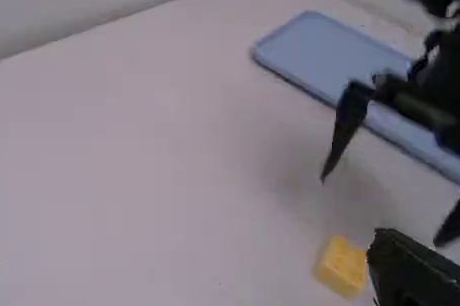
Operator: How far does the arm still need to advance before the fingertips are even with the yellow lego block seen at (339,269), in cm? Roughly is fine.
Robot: Around 15 centimeters.
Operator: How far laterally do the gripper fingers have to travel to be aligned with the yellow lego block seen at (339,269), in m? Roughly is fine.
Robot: Right: 0.13 meters.
